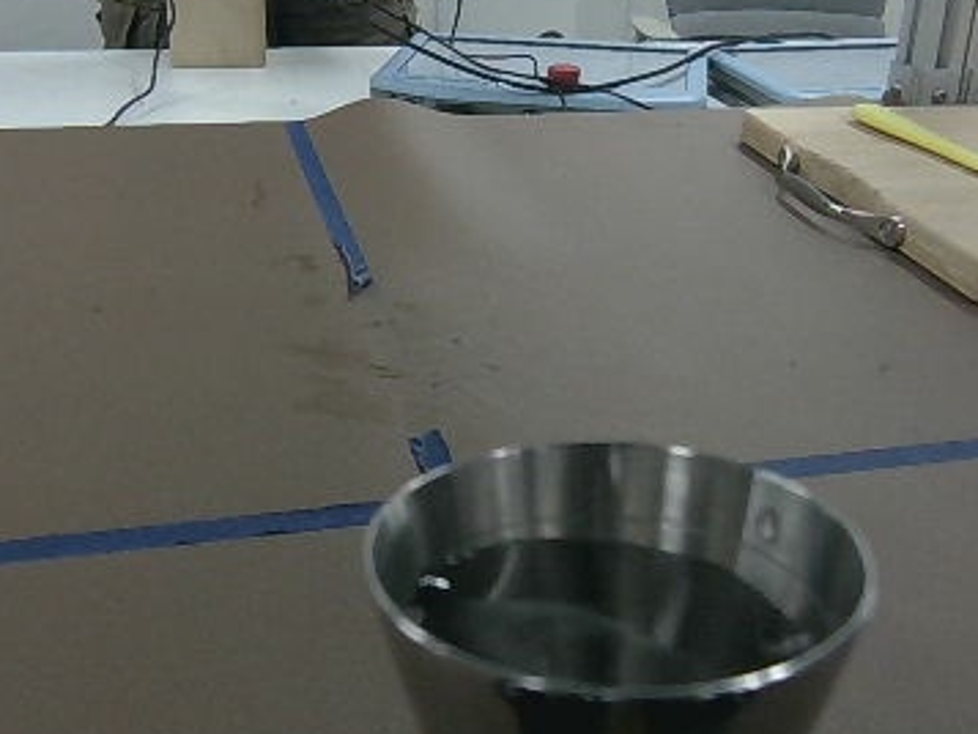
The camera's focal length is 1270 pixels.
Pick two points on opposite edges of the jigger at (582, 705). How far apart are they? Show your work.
Physical size: about 4.6 cm
Opposite edges: (412, 705), (820, 705)
Size in pixels = 820 - 412 = 408 px
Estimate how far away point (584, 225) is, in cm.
56.3
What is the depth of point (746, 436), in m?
0.391
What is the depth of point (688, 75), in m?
1.171
